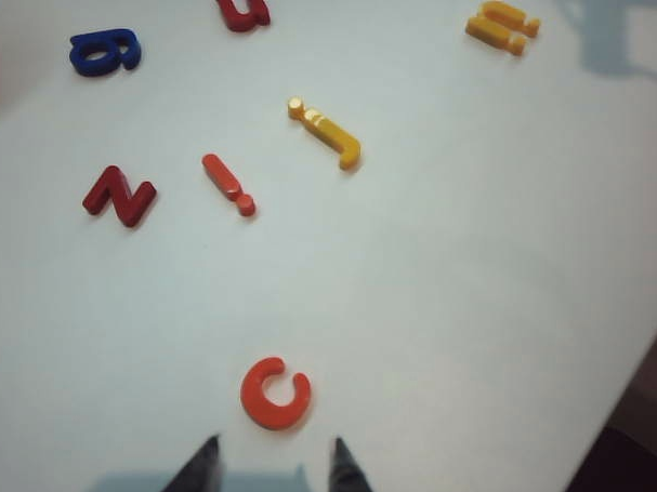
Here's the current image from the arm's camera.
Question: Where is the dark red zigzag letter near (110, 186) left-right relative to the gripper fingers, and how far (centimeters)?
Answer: 7.9 cm left

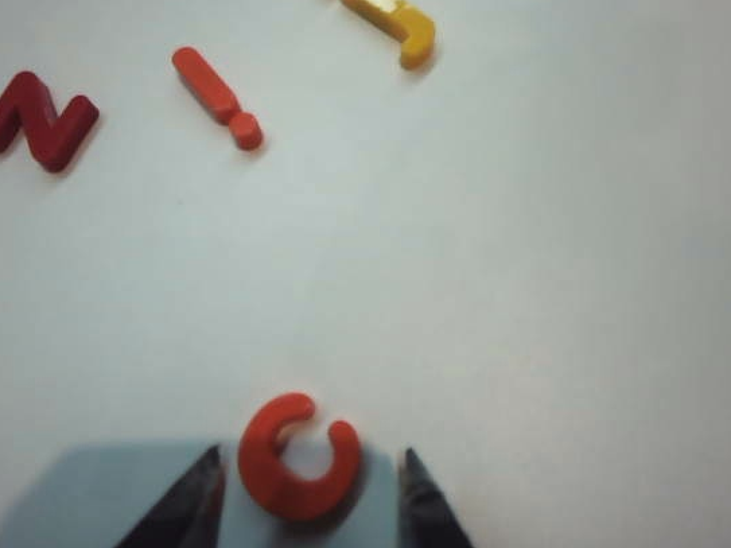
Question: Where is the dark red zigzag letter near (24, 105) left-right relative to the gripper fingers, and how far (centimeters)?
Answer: 7.6 cm left

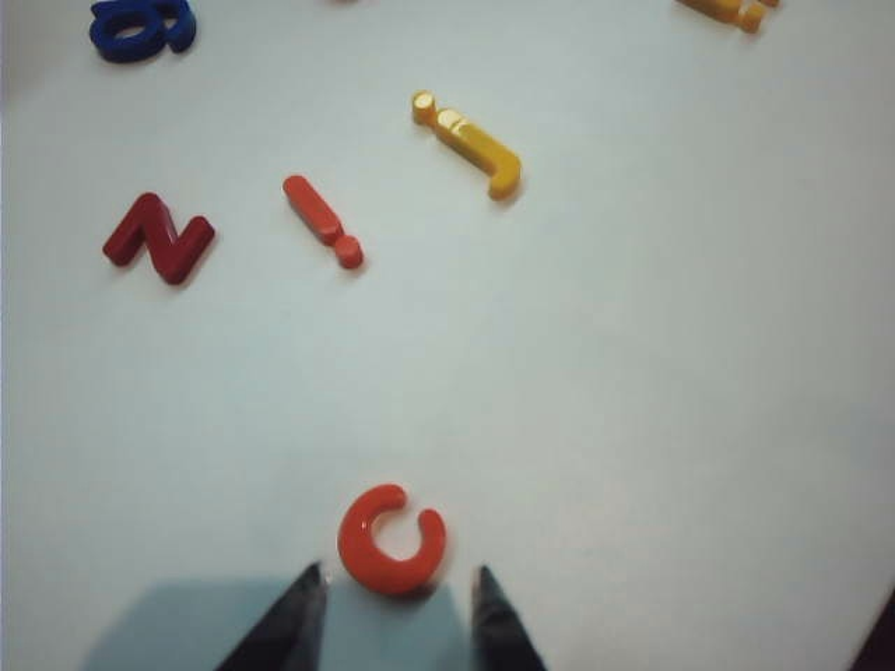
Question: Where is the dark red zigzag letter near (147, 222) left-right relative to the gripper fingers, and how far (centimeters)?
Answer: 7.6 cm left

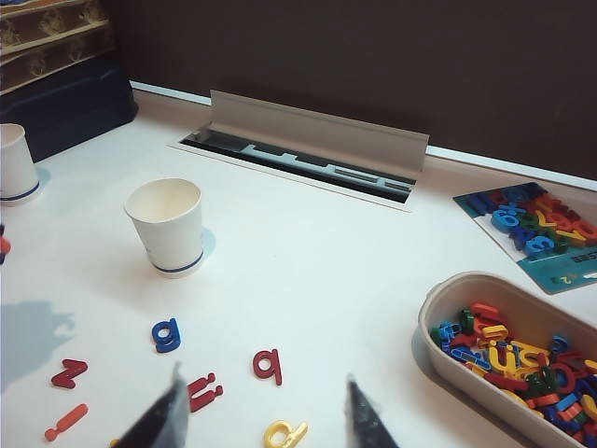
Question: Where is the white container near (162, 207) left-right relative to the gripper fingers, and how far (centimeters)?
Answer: 14.9 cm left

